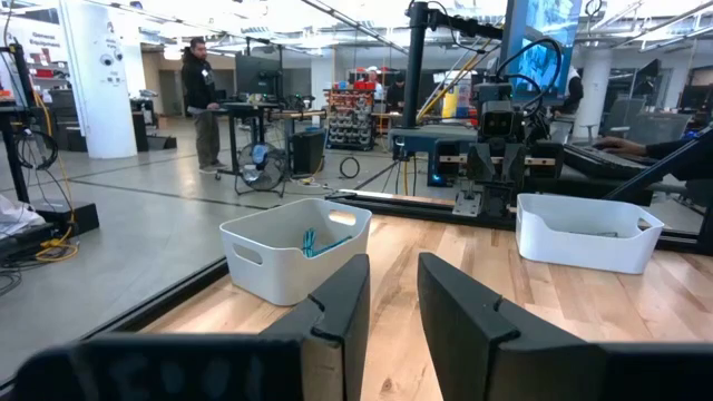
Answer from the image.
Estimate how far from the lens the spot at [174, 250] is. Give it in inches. Seen from the camera, the spot at [174, 250] lies at a depth of 82.3 inches.
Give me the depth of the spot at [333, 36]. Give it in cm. The distance between the lens and the spot at [333, 36] is 422.5 centimeters.
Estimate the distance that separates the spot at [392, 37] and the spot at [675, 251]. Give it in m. Between the spot at [392, 37] and the spot at [675, 251], the distance is 4.212 meters.
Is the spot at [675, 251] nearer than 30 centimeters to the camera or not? No
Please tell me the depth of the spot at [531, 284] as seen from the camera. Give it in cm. The estimated depth of the spot at [531, 284] from the camera is 40.8 centimeters.
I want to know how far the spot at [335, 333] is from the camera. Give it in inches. Along the camera's viewing axis, the spot at [335, 333] is 2.4 inches out.
